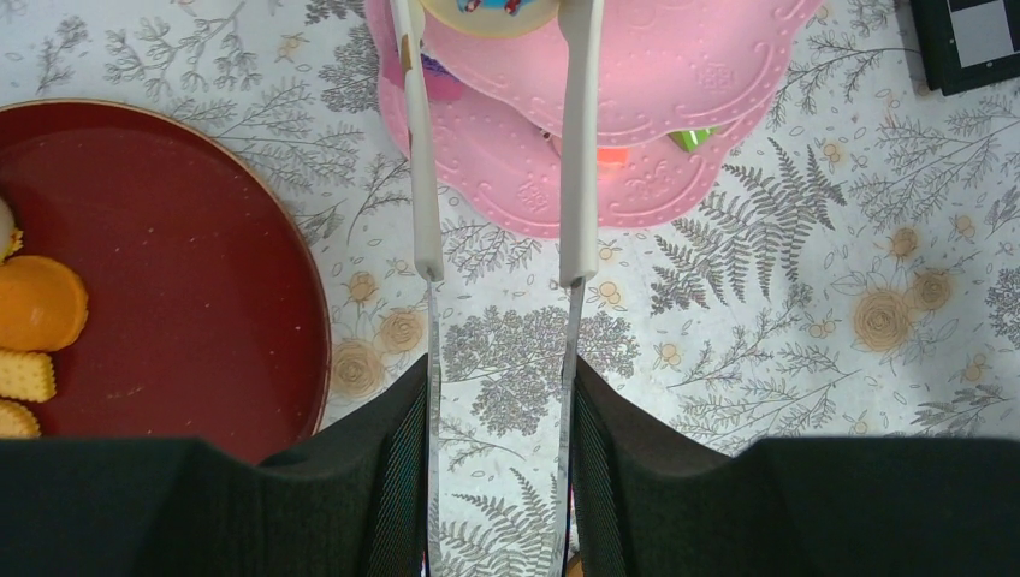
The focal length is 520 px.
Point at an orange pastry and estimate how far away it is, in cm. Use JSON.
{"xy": [43, 311], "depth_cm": 31.6}
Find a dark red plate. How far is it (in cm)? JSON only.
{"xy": [196, 360], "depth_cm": 33.9}
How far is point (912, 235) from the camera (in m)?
0.36
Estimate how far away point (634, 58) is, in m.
0.24
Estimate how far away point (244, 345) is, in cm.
34.0
